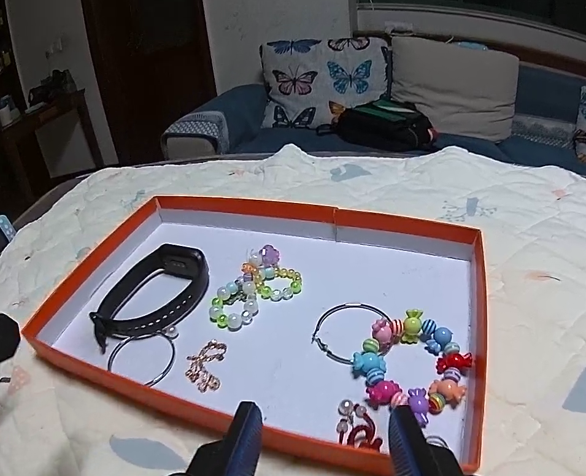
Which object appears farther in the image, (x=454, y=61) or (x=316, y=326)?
(x=454, y=61)

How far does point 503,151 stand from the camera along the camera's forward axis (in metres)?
1.416

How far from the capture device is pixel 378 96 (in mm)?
1697

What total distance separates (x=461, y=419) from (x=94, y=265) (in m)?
0.298

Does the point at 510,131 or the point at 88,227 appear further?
the point at 510,131

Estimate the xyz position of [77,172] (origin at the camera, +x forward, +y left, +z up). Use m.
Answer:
(2.663, 1.721, 0.605)

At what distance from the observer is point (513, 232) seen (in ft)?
0.979

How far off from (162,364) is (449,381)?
0.570 feet

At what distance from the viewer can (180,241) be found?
34.0 cm

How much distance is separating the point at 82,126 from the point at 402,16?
7.513 feet

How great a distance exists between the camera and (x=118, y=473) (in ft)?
0.518

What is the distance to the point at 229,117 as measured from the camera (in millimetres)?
1506

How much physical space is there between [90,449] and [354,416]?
6.13 inches

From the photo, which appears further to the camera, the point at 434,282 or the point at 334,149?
the point at 334,149

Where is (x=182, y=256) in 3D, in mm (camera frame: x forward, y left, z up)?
(281, 84, -12)

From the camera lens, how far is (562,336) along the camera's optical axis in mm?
197

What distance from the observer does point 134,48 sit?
209.1 centimetres

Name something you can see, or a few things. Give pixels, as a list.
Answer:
- candy bead bracelet [413, 368]
- green bead bracelet [254, 288]
- small gold chain [199, 370]
- orange-rimmed tray [475, 331]
- black watch band [156, 288]
